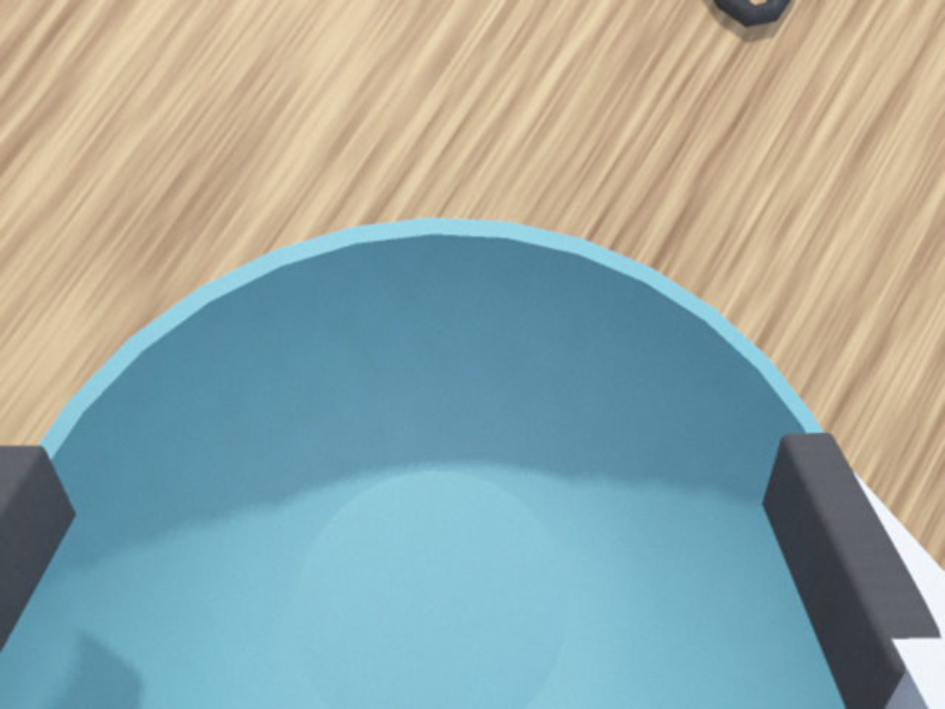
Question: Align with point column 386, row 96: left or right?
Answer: left

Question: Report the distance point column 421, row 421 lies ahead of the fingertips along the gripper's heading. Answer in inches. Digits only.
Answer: 2.2

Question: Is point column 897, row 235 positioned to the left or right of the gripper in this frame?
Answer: right

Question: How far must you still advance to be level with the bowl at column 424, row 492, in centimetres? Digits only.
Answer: 4.7

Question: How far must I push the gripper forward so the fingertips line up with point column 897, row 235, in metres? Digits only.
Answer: 0.108

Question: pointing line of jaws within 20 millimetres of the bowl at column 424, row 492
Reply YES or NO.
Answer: NO

